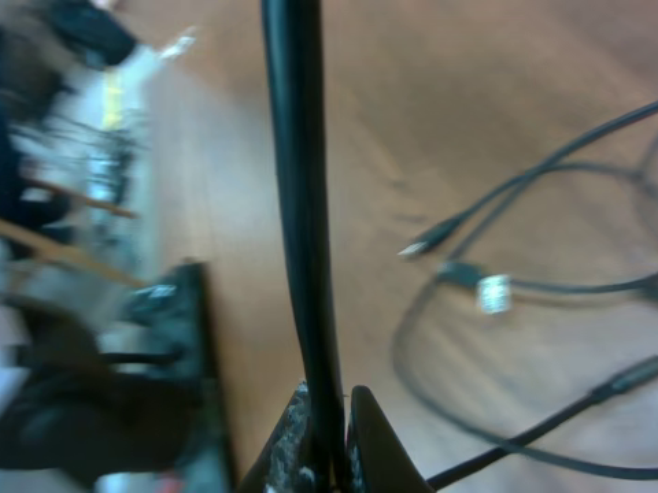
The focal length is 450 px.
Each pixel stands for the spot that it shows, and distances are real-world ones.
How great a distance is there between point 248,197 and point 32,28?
325.9cm

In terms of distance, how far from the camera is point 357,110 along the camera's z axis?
16.07 inches

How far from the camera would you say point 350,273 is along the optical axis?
0.339 m

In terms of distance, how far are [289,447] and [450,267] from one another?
9.73 inches

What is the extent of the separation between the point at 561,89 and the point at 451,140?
8.2cm

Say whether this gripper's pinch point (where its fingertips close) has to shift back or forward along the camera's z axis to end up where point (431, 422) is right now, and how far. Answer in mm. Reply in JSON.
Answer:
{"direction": "forward", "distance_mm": 169}

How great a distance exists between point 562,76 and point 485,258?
0.147 metres

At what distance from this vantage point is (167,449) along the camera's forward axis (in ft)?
0.988

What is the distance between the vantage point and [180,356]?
1.191 feet

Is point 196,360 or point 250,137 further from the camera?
point 250,137

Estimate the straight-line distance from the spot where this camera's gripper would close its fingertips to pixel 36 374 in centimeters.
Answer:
19.3

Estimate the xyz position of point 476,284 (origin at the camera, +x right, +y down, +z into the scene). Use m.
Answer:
(0.095, 0.024, 0.283)

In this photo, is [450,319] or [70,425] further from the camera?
[450,319]

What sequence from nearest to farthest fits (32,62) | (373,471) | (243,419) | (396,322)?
1. (373,471)
2. (396,322)
3. (243,419)
4. (32,62)

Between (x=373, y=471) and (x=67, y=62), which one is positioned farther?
(x=67, y=62)

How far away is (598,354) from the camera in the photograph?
0.232 m

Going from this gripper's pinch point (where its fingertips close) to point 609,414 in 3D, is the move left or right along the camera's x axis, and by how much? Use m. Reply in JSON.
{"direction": "right", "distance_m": 0.139}

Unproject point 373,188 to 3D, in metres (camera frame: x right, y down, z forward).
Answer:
(0.036, -0.047, 0.360)

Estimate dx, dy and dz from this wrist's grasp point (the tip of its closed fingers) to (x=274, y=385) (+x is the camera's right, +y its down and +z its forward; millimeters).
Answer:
(-44, 70, 240)

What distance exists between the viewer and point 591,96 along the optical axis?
0.292 meters

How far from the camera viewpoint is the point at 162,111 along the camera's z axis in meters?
0.613

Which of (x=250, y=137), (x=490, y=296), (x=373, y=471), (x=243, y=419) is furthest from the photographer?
(x=250, y=137)

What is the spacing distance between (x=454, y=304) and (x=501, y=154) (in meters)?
0.114

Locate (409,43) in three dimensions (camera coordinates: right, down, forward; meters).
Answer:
(0.075, -0.189, 0.408)

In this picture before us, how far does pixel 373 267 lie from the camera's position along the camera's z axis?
1.083ft

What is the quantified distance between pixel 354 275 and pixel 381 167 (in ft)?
0.310

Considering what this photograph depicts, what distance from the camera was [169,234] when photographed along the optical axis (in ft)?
1.597
